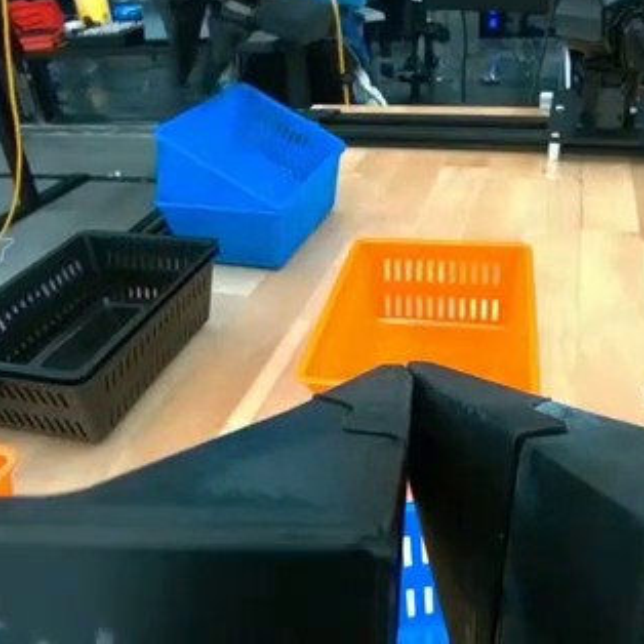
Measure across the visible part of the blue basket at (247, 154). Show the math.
Real size ≈ 15.8 cm
Edges: (158, 130), (320, 222)
Apparent size = √((320 - 158)² + (222 - 130)²) = 186 px
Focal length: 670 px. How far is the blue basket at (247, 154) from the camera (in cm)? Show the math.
Distance from the camera = focal length × real size / apparent size = 670 × 15.8 / 186 = 56.9 cm
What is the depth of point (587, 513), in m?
0.050
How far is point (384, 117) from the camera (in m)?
0.830
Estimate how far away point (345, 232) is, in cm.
60.4
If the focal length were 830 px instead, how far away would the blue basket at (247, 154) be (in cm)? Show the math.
Distance from the camera = focal length × real size / apparent size = 830 × 15.8 / 186 = 70.5 cm
